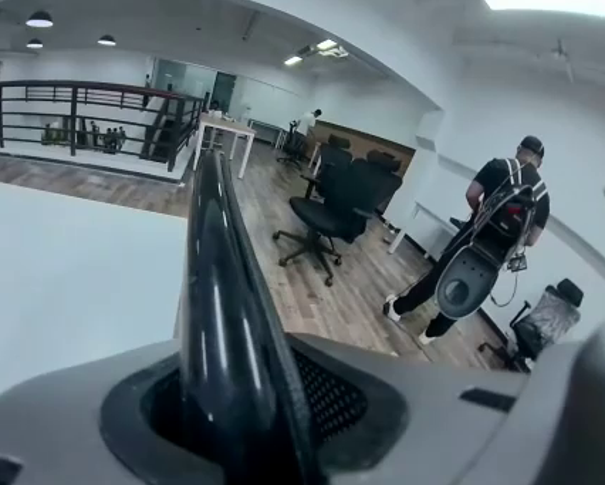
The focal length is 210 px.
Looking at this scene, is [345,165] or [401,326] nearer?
[401,326]

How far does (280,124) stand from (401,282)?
509.0 centimetres

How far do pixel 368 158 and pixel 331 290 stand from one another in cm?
125.4

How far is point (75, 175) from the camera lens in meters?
1.469

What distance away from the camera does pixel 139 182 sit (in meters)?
1.889

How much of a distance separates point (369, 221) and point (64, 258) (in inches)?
154.49

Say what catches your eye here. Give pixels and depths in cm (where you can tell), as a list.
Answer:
- backrest (360, 187): 190.7 cm
- person (534, 177)

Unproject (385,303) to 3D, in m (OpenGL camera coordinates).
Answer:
(0.697, -0.504, -1.787)

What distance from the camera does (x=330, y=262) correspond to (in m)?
2.116

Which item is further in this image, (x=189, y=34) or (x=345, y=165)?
(x=189, y=34)

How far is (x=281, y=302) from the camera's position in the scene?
4.671 ft

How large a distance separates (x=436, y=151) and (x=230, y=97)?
15.776 ft

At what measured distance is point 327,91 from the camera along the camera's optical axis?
5.486m

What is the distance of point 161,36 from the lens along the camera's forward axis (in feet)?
10.075

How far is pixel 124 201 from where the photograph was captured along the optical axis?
1528 mm

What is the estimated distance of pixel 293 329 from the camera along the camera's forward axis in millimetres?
1273

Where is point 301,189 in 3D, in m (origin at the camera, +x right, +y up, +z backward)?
(0.006, 0.942, -3.832)

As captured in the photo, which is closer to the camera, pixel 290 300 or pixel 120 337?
pixel 120 337
